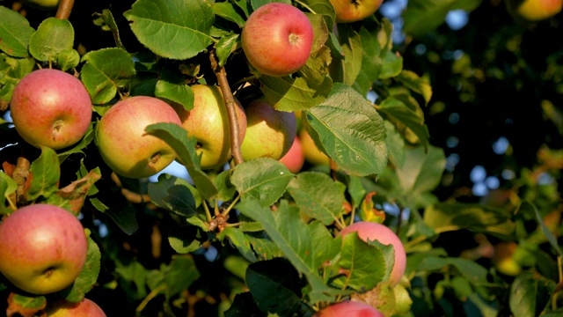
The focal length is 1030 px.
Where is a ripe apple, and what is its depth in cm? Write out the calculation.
Location: (134, 136)
Endpoints: (126, 176), (145, 96)
Size in pixels = sqrt((145 - 126)**2 + (176 - 96)**2) = 82 px
Actual size ~ 6.9 cm
Depth = focal length * actual size / size in pixels = 1030 * 6.9 / 82 = 86.7 cm
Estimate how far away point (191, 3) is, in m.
0.912
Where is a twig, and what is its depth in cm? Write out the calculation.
Location: (230, 108)
Endpoints: (214, 50), (241, 163)
Size in pixels = sqrt((241 - 214)**2 + (163 - 50)**2) = 116 px
Actual size ~ 10.3 cm
Depth = focal length * actual size / size in pixels = 1030 * 10.3 / 116 = 91.5 cm
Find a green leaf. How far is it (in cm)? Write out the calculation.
Location: (296, 243)
Endpoints: (254, 200), (338, 293)
Size in pixels = sqrt((338 - 254)**2 + (293 - 200)**2) = 125 px
Actual size ~ 10.1 cm
Depth = focal length * actual size / size in pixels = 1030 * 10.1 / 125 = 83.2 cm
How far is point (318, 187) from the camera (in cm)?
107.8
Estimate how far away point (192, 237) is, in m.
0.933
